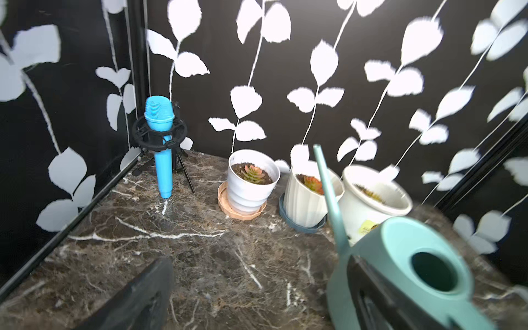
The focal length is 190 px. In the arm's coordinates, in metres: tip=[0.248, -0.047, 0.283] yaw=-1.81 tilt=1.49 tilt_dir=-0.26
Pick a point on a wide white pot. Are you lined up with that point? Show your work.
Wide white pot: at (248, 195)
Where the gripper would land if it went straight down: below the picture
Gap right in the picture ≈ 0.023 m
Gap up in the picture ≈ 0.262 m
Picture right, in the arm's axes = (cos(yaw), sin(yaw)) = (cos(-1.81), sin(-1.81)) = (-0.237, -0.972)
Picture up, in the arm's axes = (-sin(yaw), cos(yaw)) = (0.972, -0.237)
Move = gap right * picture right + gap up * picture up = 0.023 * (-0.237, -0.972) + 0.262 * (0.972, -0.237) = (0.249, -0.084) m
Target = tip + move = (0.248, -0.047) + (0.249, -0.084) = (0.497, -0.131) m
Length of the move = sqrt(0.249^2 + (-0.084)^2) = 0.263 m
Lined up (within 0.02 m)? 0.263 >= 0.02, so no
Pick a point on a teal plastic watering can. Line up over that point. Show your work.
Teal plastic watering can: at (402, 248)
Where the gripper would land if it went straight down: below the picture
Gap right in the picture ≈ 0.181 m
Gap up in the picture ≈ 0.076 m
Picture right, in the arm's axes = (cos(yaw), sin(yaw)) = (cos(-1.81), sin(-1.81)) = (-0.237, -0.972)
Picture up, in the arm's axes = (-sin(yaw), cos(yaw)) = (0.972, -0.237)
Move = gap right * picture right + gap up * picture up = 0.181 * (-0.237, -0.972) + 0.076 * (0.972, -0.237) = (0.031, -0.194) m
Target = tip + move = (0.248, -0.047) + (0.031, -0.194) = (0.279, -0.241) m
Length of the move = sqrt(0.031^2 + (-0.194)^2) = 0.196 m
Lined up already (within 0.02 m)? 0.196 >= 0.02, so no
